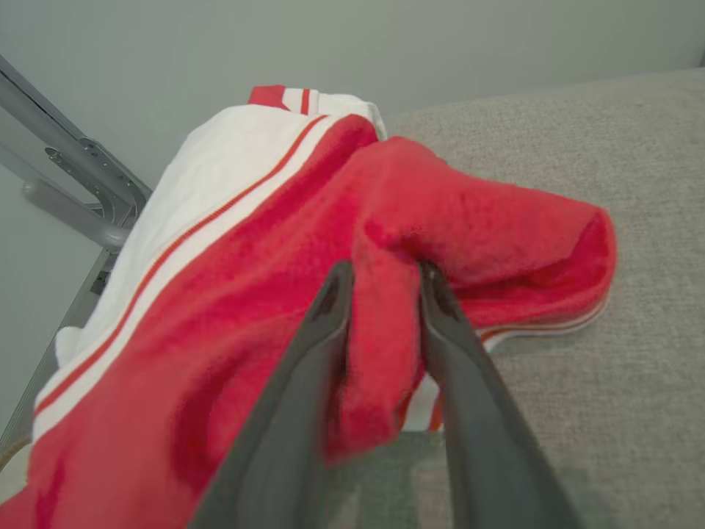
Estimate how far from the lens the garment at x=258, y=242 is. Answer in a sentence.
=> It's about 13.3 centimetres away.
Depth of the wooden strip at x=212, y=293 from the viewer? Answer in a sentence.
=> I can't spot any wooden strip.
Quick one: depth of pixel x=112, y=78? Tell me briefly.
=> 54.3 centimetres or so.
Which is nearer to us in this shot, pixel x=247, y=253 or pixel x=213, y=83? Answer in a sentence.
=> That's pixel x=247, y=253.
